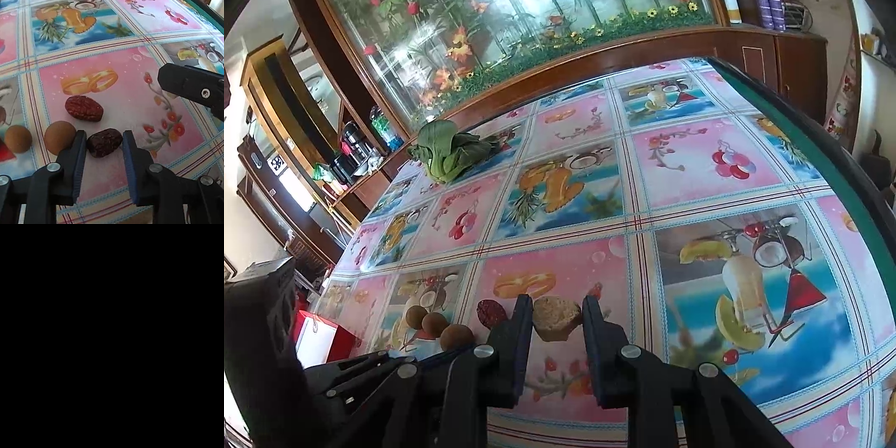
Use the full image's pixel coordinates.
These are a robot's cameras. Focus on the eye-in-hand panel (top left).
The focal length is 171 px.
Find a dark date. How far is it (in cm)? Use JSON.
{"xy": [104, 142], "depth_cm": 11.0}
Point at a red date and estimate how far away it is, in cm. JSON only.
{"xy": [84, 108], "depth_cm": 12.2}
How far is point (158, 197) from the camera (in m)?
0.057
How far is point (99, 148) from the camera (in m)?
0.108
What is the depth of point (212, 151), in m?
0.123
